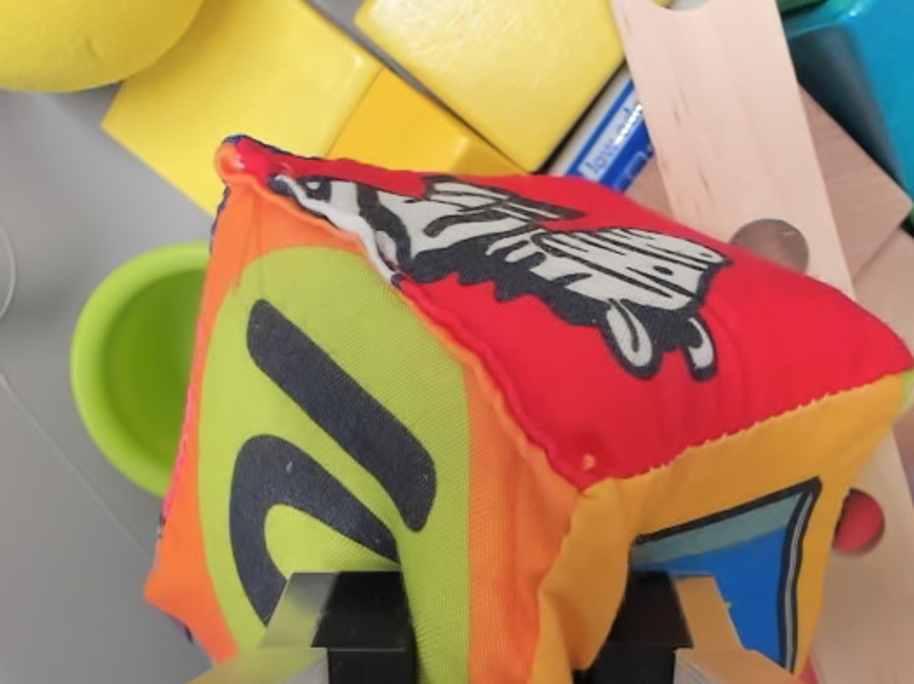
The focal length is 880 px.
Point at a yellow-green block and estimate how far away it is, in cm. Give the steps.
Location: (264, 70)
Opposite edges: (176, 184), (306, 6)
Span in pixels = √((306 − 176)² + (184 − 6)²) = 220 px
Real span ≈ 4.4 cm
Distance = focal length × real span / span in pixels = 880 × 4.4 / 220 = 17.6 cm
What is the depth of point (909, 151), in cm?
17.0
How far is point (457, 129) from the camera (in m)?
0.16
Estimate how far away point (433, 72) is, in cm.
17.0
